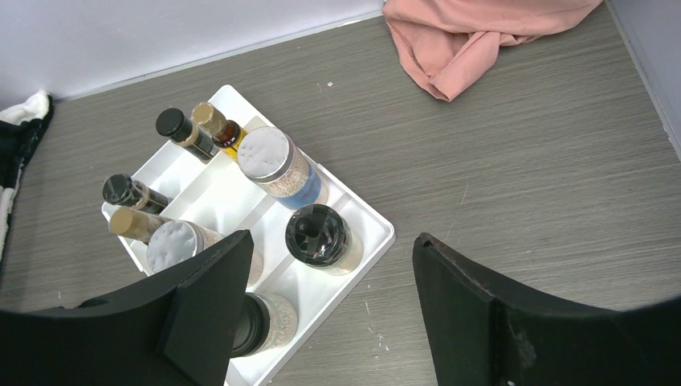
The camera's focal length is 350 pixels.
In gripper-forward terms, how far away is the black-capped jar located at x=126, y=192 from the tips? 19.9 centimetres
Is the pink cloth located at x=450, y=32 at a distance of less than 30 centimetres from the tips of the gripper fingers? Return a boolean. false
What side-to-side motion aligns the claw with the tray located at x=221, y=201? left 16.6 centimetres
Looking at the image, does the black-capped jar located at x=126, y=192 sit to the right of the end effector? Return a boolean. false
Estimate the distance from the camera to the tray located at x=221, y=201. 51.2 centimetres
